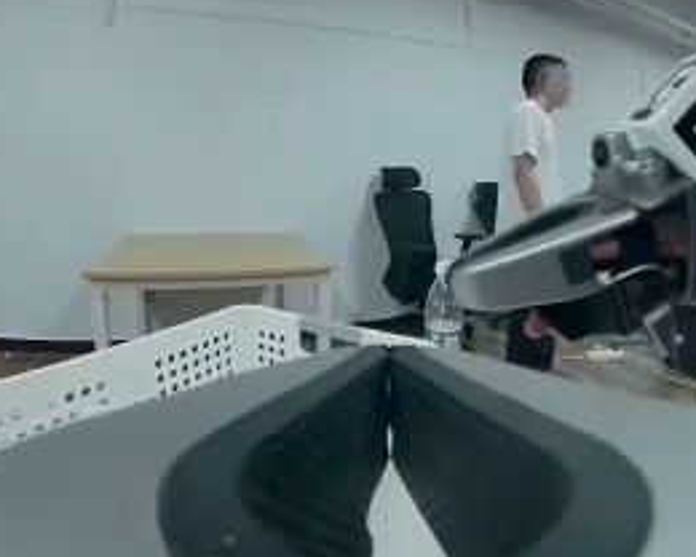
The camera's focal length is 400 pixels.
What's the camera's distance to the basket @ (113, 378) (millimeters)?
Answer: about 362 mm
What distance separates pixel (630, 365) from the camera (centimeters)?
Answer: about 215.8 cm
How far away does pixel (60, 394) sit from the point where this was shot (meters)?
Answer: about 0.317 m
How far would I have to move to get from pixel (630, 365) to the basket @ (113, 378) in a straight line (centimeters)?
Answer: about 261.8 cm
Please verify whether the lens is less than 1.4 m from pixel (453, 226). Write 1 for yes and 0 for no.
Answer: 0
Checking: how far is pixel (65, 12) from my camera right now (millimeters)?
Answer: about 1808 mm
